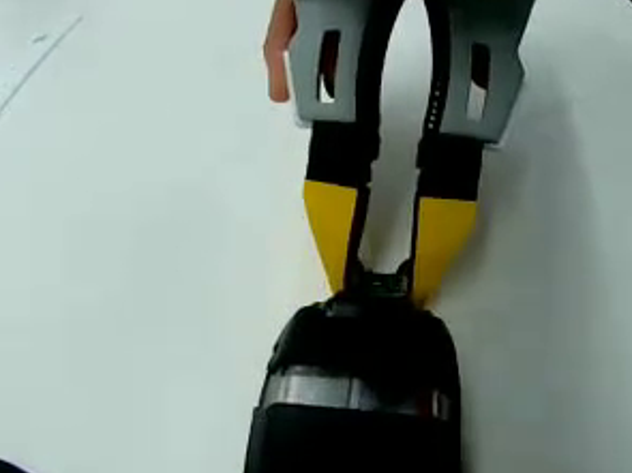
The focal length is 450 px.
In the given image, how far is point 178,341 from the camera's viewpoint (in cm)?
18.7

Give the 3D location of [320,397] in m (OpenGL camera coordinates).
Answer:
(0.000, -0.031, -0.084)

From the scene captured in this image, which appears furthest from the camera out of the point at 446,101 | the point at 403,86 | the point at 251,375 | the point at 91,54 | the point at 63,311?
the point at 91,54

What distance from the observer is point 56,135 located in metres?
0.282

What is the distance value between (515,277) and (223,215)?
142 millimetres

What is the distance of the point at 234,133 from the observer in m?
0.257

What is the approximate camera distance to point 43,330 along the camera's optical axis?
0.644ft

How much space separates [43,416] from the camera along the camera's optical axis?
0.171 meters

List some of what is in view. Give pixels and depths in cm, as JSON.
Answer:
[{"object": "black tape measure", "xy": [354, 454], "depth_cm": 7.8}]

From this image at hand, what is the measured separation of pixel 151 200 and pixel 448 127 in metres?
0.159

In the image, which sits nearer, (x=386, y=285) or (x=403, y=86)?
(x=386, y=285)

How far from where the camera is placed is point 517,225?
0.205 meters

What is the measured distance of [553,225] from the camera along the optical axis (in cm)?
20.4

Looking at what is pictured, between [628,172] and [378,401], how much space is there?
234 mm

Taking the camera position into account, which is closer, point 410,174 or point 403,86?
point 410,174

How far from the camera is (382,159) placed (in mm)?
235

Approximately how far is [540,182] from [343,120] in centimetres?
12.4

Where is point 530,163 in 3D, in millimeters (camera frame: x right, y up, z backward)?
(116, 43, -227)
